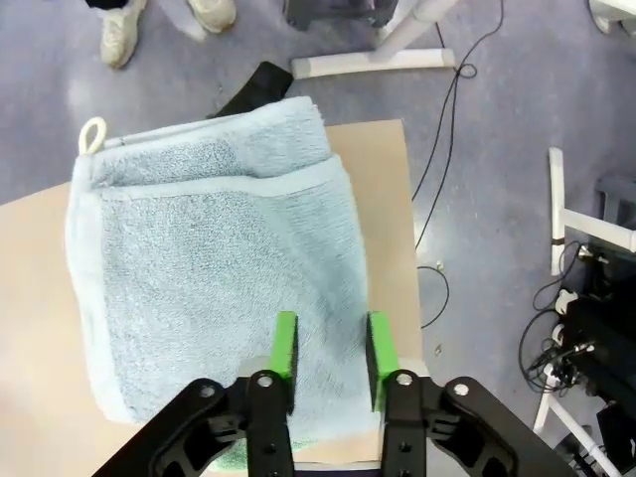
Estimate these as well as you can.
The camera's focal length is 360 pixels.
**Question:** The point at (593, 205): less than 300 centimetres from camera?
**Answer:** yep

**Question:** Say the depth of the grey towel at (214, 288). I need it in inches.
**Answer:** approx. 6.7 inches

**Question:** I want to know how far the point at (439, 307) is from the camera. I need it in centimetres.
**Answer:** approx. 126.2 centimetres

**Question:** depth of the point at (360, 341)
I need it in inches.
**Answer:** approx. 6.6 inches

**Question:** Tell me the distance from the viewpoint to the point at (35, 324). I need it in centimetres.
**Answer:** approx. 23.1 centimetres

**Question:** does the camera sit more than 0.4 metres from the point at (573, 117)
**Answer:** yep

